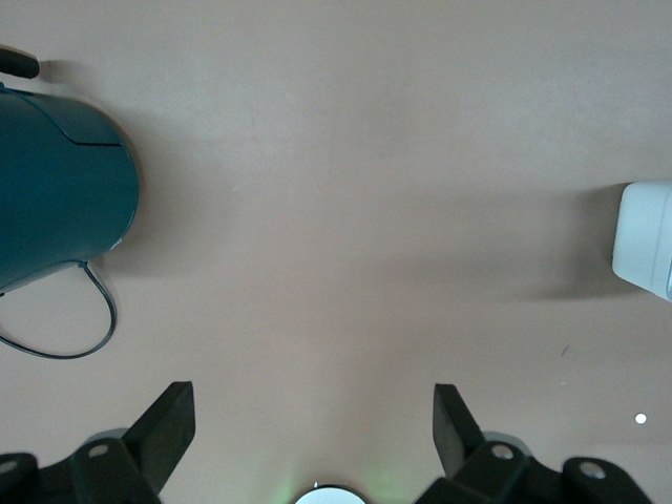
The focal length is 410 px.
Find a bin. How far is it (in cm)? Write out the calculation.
Position in the image: (646, 237)
Opposite edges: (642, 183), (642, 288)
Size in the image = 288 − 183 = 105 px
True size ≈ 14.2 cm
Depth = focal length × true size ÷ size in the image = 410 × 14.2 ÷ 105 = 55.4 cm
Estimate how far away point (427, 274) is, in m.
0.616
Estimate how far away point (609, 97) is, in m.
0.552
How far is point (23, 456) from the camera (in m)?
0.180
